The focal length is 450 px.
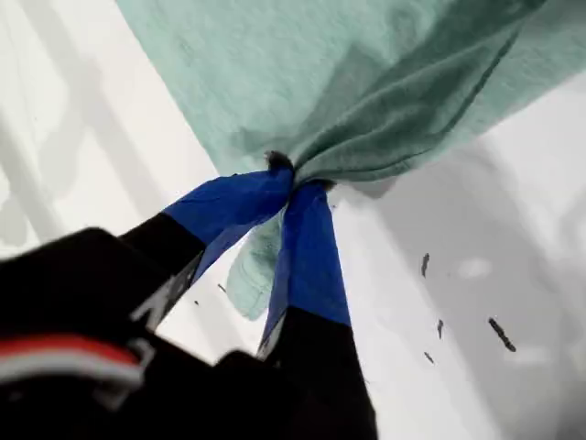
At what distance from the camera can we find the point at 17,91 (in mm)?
376

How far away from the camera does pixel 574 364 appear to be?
0.20 m

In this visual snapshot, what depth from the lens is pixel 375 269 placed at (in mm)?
239

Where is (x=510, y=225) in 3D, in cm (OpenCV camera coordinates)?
(9.4, 0.2, 19.3)

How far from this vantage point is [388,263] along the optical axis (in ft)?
0.76

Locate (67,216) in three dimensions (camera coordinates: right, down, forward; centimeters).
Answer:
(-19.3, -0.3, 39.2)

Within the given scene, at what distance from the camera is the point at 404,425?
0.26 m

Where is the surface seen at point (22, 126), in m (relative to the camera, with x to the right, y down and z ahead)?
(-0.229, -0.080, 0.387)

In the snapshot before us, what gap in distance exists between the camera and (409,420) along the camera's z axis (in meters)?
0.25

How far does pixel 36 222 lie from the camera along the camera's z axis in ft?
1.39

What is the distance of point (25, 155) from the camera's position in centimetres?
39.9

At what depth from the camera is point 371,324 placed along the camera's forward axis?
0.825ft
